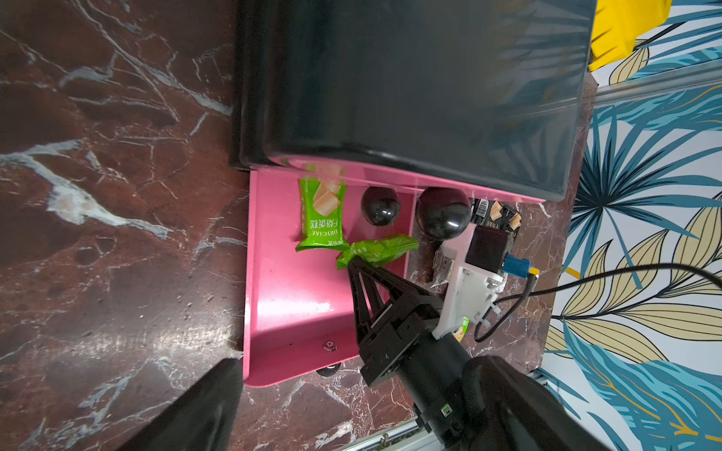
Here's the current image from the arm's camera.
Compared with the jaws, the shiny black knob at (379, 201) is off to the right.
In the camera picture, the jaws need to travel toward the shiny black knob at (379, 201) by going up.
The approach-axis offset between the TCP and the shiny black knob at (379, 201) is eleven centimetres.
